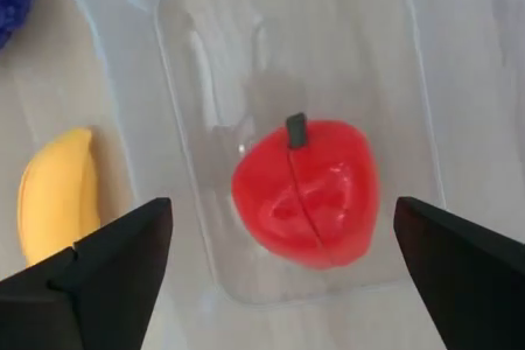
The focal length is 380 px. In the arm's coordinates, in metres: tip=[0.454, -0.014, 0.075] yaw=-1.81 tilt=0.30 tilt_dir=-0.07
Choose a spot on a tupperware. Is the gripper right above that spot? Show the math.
Tupperware: pixel (179, 55)
Spot straight below the gripper: (285, 204)
Error right in the picture ≈ -0.050 m
Error up in the picture ≈ 0.062 m
Picture right, in the arm's axes = (cos(yaw), sin(yaw)) = (cos(-1.81), sin(-1.81)) = (-0.237, -0.972)
Picture up, in the arm's axes = (-sin(yaw), cos(yaw)) = (0.972, -0.237)
Move = error right * picture right + error up * picture up = -0.050 * (-0.237, -0.972) + 0.062 * (0.972, -0.237) = (0.072, 0.034) m
Target = tip + move = (0.454, -0.014) + (0.072, 0.034) = (0.526, 0.020) m
Distance to move = sqrt(0.072^2 + 0.034^2) = 0.080 m
Lined up (within 0.02 m)? 0.080 >= 0.02, so no
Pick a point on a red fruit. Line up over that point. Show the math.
Red fruit: pixel (307, 191)
Spot straight below the gripper: (285, 204)
Error right in the picture ≈ 0.007 m
Error up in the picture ≈ 0.005 m
Picture right, in the arm's axes = (cos(yaw), sin(yaw)) = (cos(-1.81), sin(-1.81)) = (-0.237, -0.972)
Picture up, in the arm's axes = (-sin(yaw), cos(yaw)) = (0.972, -0.237)
Move = error right * picture right + error up * picture up = 0.007 * (-0.237, -0.972) + 0.005 * (0.972, -0.237) = (0.003, -0.008) m
Target = tip + move = (0.454, -0.014) + (0.003, -0.008) = (0.457, -0.022) m
Distance to move = sqrt(0.003^2 + (-0.008)^2) = 0.009 m
Already lined up (within 0.02 m)? 0.009 < 0.02, so yes
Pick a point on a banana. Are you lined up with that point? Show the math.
Banana: pixel (58, 191)
Spot straight below the gripper: (285, 204)
Error right in the picture ≈ -0.096 m
Error up in the picture ≈ -0.001 m
Picture right, in the arm's axes = (cos(yaw), sin(yaw)) = (cos(-1.81), sin(-1.81)) = (-0.237, -0.972)
Picture up, in the arm's axes = (-sin(yaw), cos(yaw)) = (0.972, -0.237)
Move = error right * picture right + error up * picture up = -0.096 * (-0.237, -0.972) + (-0.001) * (0.972, -0.237) = (0.022, 0.094) m
Target = tip + move = (0.454, -0.014) + (0.022, 0.094) = (0.476, 0.080) m
Distance to move = sqrt(0.022^2 + 0.094^2) = 0.097 m
Lined up (within 0.02 m)? 0.097 >= 0.02, so no
